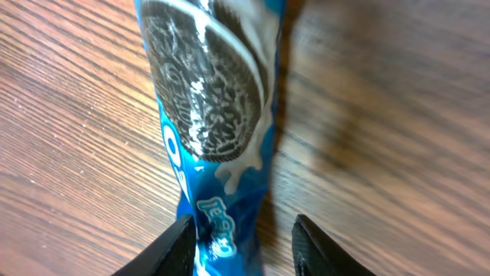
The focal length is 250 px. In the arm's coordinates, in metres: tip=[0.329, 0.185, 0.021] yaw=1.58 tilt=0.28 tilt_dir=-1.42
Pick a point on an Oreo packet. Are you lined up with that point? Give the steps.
Oreo packet: at (211, 37)
Where the gripper would land: (242, 226)
Error right in the image: about -0.005 m
Error up in the image: about 0.068 m
Image right, in the arm's axes = (cos(yaw), sin(yaw)) = (cos(1.58), sin(1.58)) = (-0.009, 1.000)
Image up, in the arm's axes = (-sin(yaw), cos(yaw)) = (-1.000, -0.009)
Move = error right * image right + error up * image up = -0.005 * (-0.009, 1.000) + 0.068 * (-1.000, -0.009) = (-0.068, -0.006) m
Goal = tip + move = (0.329, 0.185) + (-0.068, -0.006) = (0.261, 0.179) m
Distance to move = sqrt((-0.068)^2 + (-0.006)^2) = 0.068 m
Lined up (within 0.02 m)? 0.068 >= 0.02, so no
